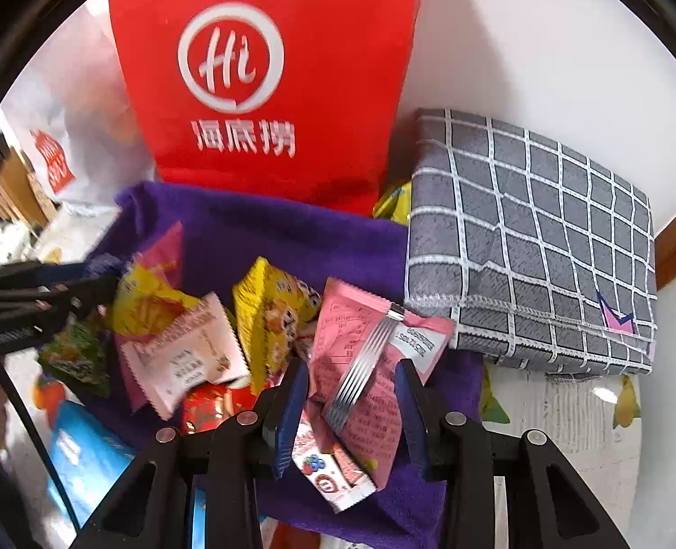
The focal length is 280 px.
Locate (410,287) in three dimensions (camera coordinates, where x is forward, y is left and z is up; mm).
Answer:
(173, -46, -8)

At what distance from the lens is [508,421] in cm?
16.0

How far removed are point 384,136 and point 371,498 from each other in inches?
9.01

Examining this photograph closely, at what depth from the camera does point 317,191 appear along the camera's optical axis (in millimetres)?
217

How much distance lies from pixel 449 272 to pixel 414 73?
0.199m

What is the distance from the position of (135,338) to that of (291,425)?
0.426 feet

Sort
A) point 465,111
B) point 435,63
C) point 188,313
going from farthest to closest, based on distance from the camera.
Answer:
1. point 465,111
2. point 435,63
3. point 188,313

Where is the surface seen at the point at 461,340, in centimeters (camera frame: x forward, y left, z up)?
(14.7, -7.2, -3.8)

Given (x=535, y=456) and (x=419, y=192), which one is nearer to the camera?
(x=535, y=456)

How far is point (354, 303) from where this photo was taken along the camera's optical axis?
154 millimetres

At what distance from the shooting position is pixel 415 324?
0.144m

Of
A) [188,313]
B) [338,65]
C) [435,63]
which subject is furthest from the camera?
[435,63]

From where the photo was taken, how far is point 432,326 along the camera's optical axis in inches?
5.74

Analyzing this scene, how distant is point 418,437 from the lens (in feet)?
0.227

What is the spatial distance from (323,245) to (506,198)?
0.163 m

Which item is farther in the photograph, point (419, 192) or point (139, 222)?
point (139, 222)

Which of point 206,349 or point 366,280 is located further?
point 366,280

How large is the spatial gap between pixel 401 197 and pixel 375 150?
56mm

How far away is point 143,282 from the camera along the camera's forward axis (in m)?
0.142

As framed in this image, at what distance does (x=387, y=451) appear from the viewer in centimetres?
11.0

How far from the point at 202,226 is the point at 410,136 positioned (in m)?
0.227

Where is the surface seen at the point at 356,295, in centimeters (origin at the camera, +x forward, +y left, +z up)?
(15.7, -1.0, -1.2)

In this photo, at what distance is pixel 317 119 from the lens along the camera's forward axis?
16.4 cm
